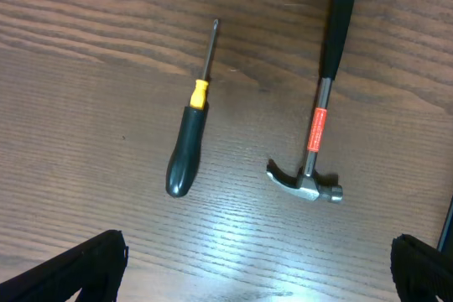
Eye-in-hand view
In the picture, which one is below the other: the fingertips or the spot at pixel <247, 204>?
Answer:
the fingertips
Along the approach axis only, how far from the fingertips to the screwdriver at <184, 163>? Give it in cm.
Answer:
12.6 centimeters
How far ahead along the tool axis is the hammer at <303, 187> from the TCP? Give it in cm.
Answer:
11.9 centimeters
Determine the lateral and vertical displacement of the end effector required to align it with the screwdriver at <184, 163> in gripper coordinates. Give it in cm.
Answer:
left by 6.1 centimeters, then down by 3.5 centimeters
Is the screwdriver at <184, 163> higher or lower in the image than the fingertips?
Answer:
higher
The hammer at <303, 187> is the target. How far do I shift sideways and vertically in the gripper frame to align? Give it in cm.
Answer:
right by 3.7 centimeters, then down by 5.4 centimeters
